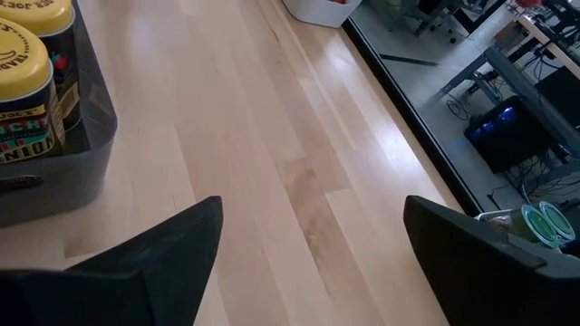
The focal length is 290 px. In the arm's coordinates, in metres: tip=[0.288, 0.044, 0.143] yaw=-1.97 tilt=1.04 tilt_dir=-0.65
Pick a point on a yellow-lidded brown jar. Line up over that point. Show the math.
Yellow-lidded brown jar: at (31, 117)
Where the gripper would land: (222, 297)
Error right in the image ≈ -0.127 m
Error up in the image ≈ 0.055 m
Image right, in the arm's axes = (cos(yaw), sin(yaw)) = (cos(-1.97), sin(-1.97)) = (-0.389, -0.921)
Image up, in the arm's axes = (-sin(yaw), cos(yaw)) = (0.921, -0.389)
Move = error right × image right + error up × image up = -0.127 × (-0.389, -0.921) + 0.055 × (0.921, -0.389) = (0.100, 0.096) m
Target = tip + move = (0.288, 0.044) + (0.100, 0.096) = (0.388, 0.140) m
Distance to move = √(0.100² + 0.096²) = 0.139 m
Lined up already (within 0.02 m)? 0.139 ≥ 0.02, so no
